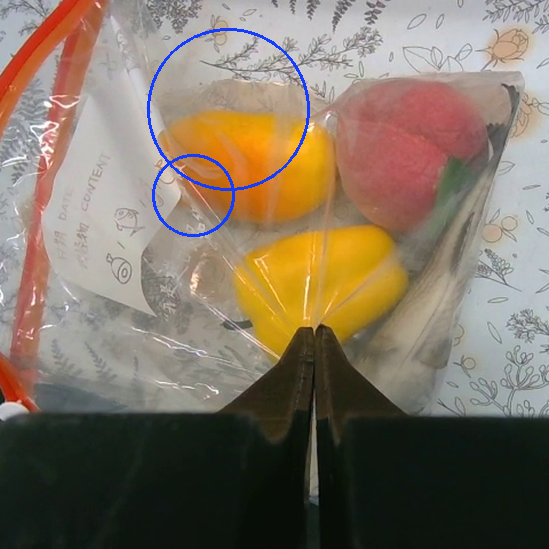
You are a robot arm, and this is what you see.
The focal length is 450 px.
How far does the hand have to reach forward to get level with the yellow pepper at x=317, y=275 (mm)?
Around 57 mm.
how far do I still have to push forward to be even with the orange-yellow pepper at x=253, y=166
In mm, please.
Around 112 mm.
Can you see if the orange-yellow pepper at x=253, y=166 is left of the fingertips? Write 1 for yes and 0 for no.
1
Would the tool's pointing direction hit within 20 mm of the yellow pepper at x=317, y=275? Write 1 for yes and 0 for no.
0
